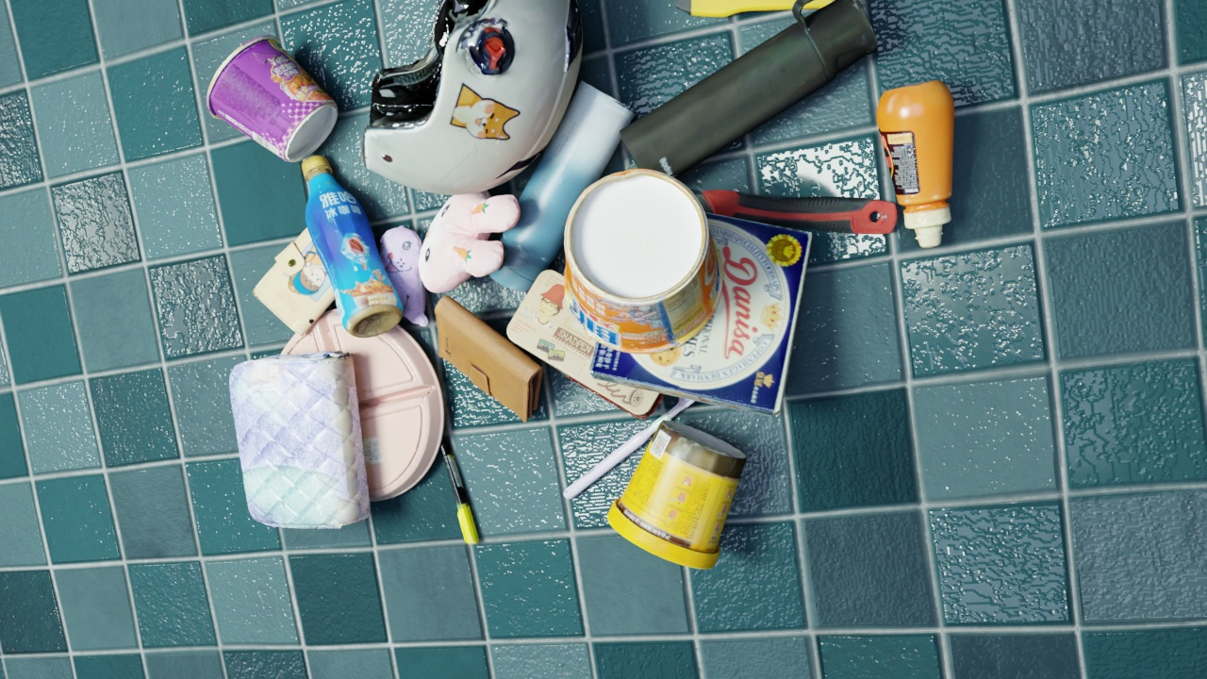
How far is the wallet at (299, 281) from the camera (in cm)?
98.6
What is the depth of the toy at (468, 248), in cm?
88.3
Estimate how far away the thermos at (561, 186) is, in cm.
88.4
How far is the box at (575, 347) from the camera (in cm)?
89.4
